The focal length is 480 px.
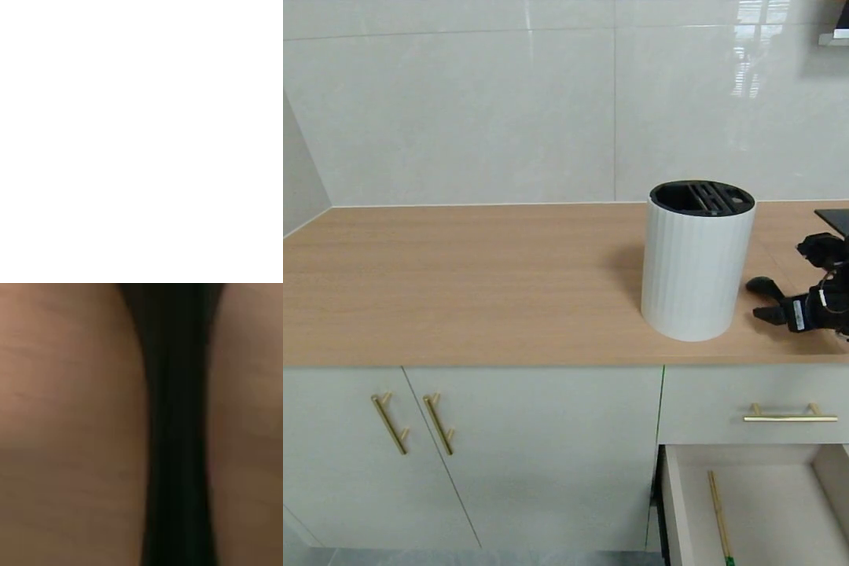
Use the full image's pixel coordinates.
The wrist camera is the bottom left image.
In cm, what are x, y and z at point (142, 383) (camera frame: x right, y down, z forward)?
(0.0, -1.3, 15.5)

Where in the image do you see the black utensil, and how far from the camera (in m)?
(173, 399), 0.143 m

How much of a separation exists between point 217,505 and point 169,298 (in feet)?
0.212

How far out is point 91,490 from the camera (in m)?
0.145

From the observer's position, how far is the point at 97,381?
15.5 centimetres

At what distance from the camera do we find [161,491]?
0.449ft

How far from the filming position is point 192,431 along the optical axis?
0.142 m

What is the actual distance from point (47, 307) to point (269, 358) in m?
0.075

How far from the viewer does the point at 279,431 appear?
0.151m

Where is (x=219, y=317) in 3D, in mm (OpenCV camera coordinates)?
(25, -35, 163)

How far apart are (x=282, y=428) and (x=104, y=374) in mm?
58

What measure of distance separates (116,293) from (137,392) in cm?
3.6

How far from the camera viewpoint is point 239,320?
16.4 centimetres

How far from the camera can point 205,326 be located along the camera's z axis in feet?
0.499

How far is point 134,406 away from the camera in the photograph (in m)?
0.153
